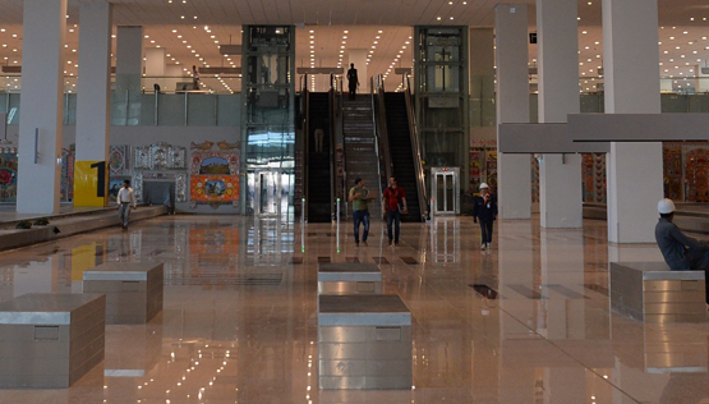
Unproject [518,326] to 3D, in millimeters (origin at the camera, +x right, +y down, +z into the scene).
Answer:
(1680, 1273, 8654)

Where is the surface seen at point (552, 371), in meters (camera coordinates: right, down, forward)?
(1.54, 1.31, 6.59)

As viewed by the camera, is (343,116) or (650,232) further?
(343,116)

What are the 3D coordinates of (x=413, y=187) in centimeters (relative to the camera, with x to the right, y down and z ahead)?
(226, -58, 3208)

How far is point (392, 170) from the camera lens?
32793mm

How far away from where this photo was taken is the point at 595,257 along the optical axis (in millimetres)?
16283

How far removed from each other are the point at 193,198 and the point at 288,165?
180 inches

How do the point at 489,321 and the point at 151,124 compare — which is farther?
the point at 151,124

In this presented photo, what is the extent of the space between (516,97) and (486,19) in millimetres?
5316

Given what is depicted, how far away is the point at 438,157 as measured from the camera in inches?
1418

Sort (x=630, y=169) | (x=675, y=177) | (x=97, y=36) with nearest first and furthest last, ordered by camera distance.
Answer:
1. (x=630, y=169)
2. (x=97, y=36)
3. (x=675, y=177)

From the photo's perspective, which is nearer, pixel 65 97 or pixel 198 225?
pixel 198 225

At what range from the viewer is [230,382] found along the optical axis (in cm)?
624

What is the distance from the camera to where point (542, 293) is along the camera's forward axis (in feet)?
36.8

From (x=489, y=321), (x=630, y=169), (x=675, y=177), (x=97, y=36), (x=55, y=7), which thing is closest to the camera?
(x=489, y=321)

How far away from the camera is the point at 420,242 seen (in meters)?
20.7

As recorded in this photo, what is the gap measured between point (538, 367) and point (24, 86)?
22049mm

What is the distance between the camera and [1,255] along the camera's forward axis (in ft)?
55.4

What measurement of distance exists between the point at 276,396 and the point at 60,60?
21.9 m

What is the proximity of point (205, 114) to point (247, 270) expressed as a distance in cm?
2373

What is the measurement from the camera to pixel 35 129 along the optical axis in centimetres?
2508

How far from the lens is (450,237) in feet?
73.9

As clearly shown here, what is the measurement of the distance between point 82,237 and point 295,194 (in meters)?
11.8
